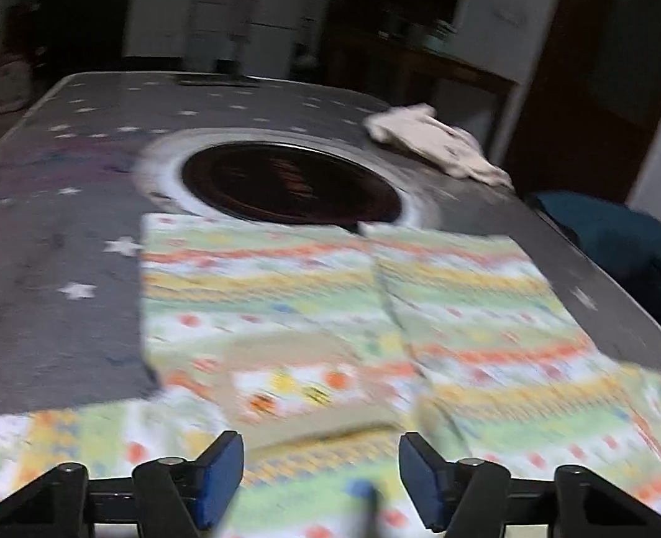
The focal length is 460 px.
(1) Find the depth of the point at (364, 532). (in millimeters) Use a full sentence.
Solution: Seen from the camera, the point at (364, 532) lies at a depth of 160 millimeters.
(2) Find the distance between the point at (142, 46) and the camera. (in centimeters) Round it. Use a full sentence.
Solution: In camera coordinates, the point at (142, 46) has a depth of 409 centimeters.
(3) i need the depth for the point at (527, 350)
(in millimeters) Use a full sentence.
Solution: Relative to the camera, the point at (527, 350) sits at a depth of 297 millimeters.
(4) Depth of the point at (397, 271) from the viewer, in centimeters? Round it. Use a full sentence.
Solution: The distance between the lens and the point at (397, 271) is 34 centimeters.
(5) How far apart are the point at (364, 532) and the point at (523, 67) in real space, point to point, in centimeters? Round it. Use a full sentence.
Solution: Taking depth into account, the point at (364, 532) and the point at (523, 67) are 271 centimeters apart.
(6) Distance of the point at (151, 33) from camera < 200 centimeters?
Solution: no
